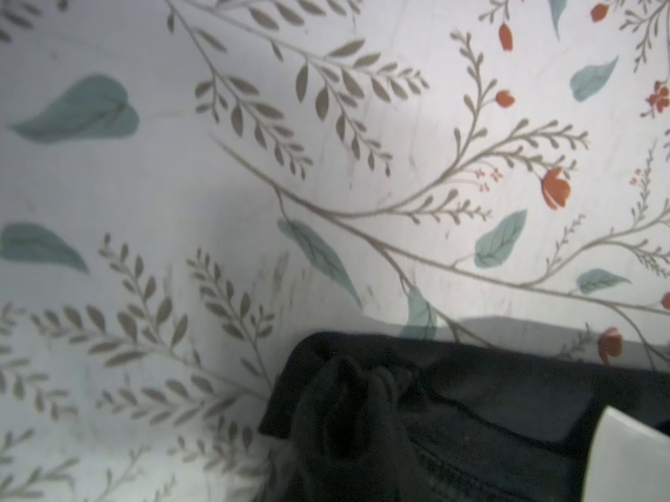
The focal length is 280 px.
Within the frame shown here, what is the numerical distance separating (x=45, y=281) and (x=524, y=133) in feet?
0.57

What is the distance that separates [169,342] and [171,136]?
0.06m

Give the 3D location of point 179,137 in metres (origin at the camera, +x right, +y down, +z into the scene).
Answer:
(-0.049, -0.034, 0.094)

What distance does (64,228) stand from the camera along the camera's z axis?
0.294 feet

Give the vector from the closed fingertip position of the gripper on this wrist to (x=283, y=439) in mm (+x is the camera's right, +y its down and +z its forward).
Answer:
(-24, 10, 5)

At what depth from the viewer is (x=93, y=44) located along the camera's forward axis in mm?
90

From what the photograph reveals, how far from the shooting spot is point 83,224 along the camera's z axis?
9.0 cm

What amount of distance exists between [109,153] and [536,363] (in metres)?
0.17

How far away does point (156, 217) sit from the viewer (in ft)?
0.31

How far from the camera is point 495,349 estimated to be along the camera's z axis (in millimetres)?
113

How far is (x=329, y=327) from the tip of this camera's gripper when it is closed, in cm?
2.8

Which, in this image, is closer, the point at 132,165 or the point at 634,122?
the point at 132,165

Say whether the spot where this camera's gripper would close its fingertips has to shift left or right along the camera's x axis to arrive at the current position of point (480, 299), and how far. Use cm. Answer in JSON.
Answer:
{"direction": "right", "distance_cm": 5.4}

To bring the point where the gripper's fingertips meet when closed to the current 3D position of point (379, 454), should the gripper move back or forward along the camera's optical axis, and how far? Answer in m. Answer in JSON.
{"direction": "back", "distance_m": 0.027}

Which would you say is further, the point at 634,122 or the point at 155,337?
the point at 634,122

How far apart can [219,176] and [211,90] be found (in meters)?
0.03

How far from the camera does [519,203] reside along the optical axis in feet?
0.37

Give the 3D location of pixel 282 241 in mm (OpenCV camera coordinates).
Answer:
(-18, -3, 99)

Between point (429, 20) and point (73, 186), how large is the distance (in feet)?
0.43

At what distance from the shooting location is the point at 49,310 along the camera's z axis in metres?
0.09

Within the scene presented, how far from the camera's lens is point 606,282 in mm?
121

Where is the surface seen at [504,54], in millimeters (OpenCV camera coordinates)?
(70, -75, 111)

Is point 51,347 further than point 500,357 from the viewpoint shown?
No

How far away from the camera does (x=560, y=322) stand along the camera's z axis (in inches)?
4.63

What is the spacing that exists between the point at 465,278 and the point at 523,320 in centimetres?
3.3
